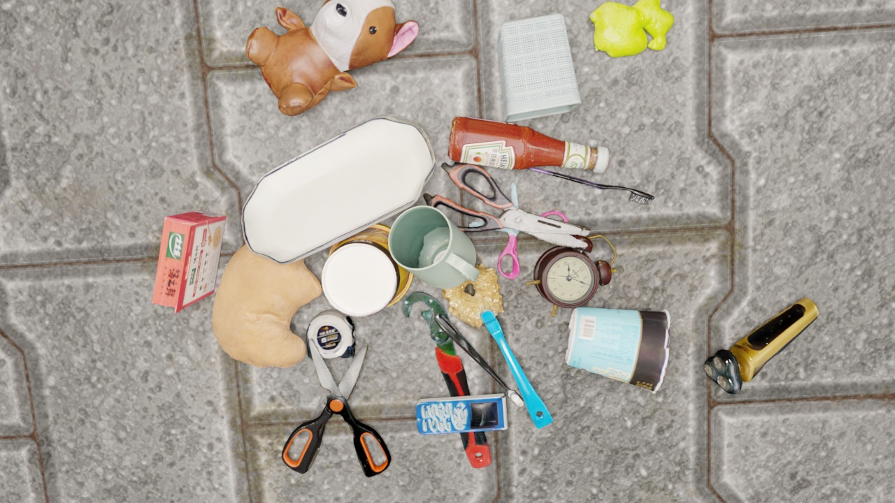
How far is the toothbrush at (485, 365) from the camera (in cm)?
88.7
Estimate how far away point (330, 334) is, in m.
0.869
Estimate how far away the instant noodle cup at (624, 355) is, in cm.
84.9
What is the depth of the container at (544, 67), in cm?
80.2
